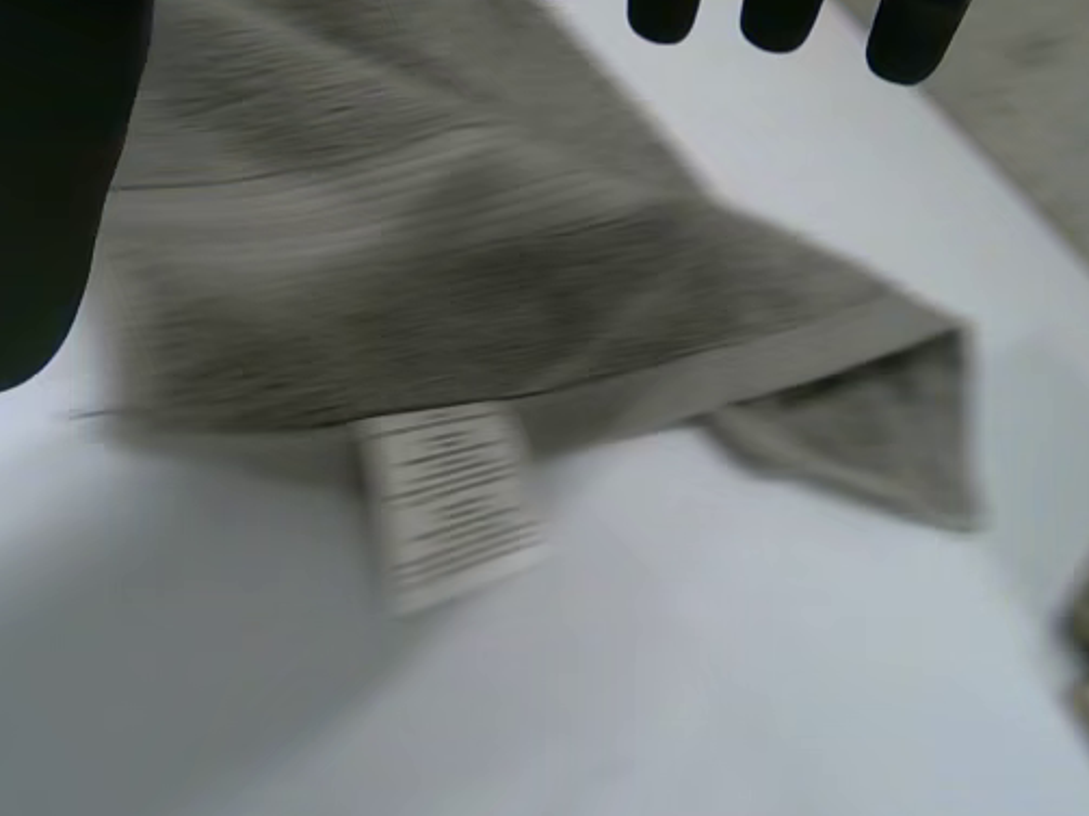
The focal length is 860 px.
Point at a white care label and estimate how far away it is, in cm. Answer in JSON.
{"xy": [460, 529], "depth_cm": 22.7}
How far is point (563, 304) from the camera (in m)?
0.283
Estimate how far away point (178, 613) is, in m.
0.188
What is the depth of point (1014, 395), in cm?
41.6
